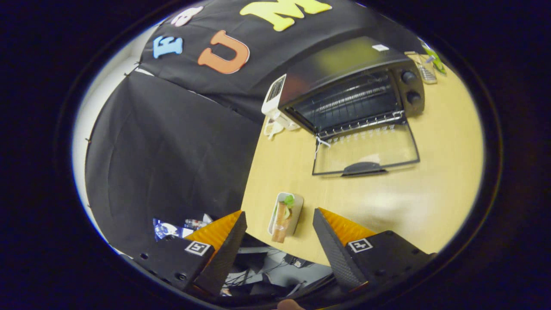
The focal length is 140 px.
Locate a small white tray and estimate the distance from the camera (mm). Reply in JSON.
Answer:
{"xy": [286, 213], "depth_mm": 262}

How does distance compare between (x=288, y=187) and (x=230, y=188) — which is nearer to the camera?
(x=288, y=187)

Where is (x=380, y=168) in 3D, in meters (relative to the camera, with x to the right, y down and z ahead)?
(0.225, 0.029, 0.249)

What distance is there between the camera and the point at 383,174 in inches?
9.85

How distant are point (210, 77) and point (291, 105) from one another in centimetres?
65.3

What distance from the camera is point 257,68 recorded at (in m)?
0.534

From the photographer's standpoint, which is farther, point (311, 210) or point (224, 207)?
point (224, 207)

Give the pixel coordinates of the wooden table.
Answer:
(422, 202)

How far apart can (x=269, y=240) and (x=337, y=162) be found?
0.353 m

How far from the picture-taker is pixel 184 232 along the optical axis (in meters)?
0.602

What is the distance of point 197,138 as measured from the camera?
2.698 ft

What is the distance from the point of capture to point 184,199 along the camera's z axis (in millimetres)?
792

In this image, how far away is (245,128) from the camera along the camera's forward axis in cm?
97.6

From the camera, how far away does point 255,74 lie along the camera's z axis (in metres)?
0.570

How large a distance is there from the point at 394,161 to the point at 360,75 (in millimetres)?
226

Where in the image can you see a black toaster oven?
[353, 86]

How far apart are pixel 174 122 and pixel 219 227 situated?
94.8 cm

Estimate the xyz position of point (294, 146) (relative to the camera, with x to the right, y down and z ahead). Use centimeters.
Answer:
(5.4, -4.4, 51.1)

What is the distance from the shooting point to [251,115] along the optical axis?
0.861m

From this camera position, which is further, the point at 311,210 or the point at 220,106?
the point at 220,106

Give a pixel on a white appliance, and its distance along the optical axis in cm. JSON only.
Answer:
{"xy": [273, 97], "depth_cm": 43.4}
